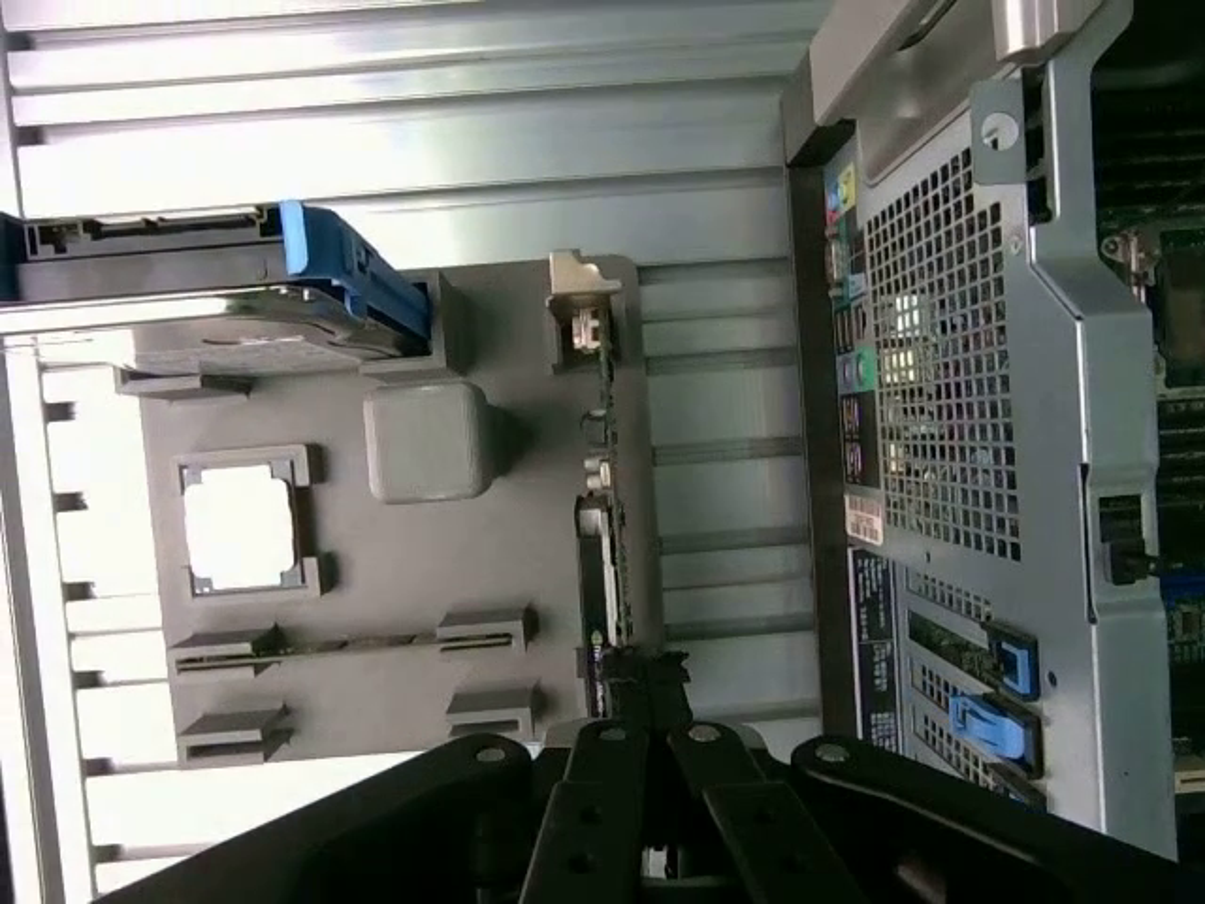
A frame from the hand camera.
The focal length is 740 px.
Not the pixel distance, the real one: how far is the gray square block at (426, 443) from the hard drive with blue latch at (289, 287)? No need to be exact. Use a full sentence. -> The 3D distance between the gray square block at (426, 443) and the hard drive with blue latch at (289, 287) comes to 0.05 m.
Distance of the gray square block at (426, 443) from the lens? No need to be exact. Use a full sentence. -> The z-distance from the camera to the gray square block at (426, 443) is 0.18 m.
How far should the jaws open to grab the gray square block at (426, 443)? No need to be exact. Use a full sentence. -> In reality, the gray square block at (426, 443) is 0.03 m wide.
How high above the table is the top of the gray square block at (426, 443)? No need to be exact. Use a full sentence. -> The top of the gray square block at (426, 443) is 0.15 m above the table.
